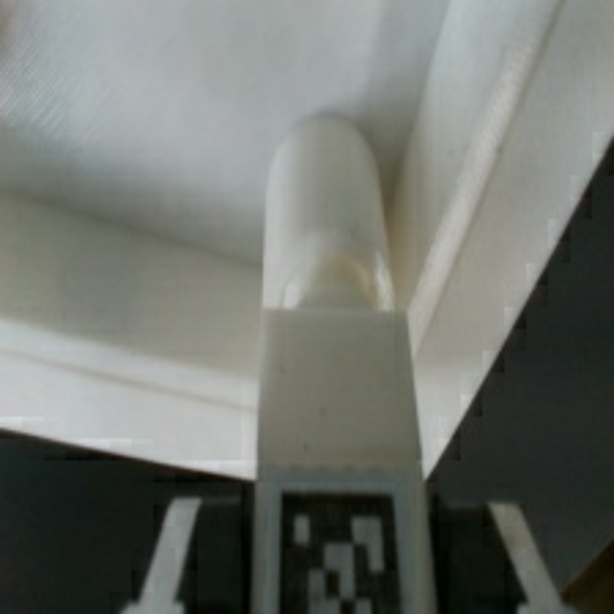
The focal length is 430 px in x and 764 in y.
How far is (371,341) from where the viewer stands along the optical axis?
7.7 centimetres

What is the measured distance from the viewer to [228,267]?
0.126m

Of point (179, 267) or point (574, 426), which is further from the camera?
point (574, 426)

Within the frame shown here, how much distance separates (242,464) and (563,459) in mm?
147

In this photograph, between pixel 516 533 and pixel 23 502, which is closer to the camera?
pixel 516 533

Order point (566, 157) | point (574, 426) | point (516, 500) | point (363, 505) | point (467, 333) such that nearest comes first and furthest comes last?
point (363, 505), point (566, 157), point (467, 333), point (574, 426), point (516, 500)

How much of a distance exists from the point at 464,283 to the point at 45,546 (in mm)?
203

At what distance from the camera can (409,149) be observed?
0.114 meters

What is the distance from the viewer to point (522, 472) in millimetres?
196

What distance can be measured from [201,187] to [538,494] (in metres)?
0.176

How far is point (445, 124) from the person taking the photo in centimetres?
9.7

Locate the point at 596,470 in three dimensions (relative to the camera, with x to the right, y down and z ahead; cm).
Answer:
(13.0, 4.3, 19.8)

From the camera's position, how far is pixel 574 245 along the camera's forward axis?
5.49 inches

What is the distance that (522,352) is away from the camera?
16.1 cm

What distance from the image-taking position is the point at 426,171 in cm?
10.4

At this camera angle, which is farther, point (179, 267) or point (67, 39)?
point (179, 267)

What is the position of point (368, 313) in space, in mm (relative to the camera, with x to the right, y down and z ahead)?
(10, 1, 79)

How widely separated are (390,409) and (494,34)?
45 millimetres

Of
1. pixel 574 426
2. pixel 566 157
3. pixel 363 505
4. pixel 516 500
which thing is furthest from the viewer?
pixel 516 500

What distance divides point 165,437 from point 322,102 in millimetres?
68

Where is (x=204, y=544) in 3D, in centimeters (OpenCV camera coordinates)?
(-1.8, 2.3, 7.3)

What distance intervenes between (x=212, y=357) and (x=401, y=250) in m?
0.052

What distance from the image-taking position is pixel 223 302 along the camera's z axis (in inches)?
4.74
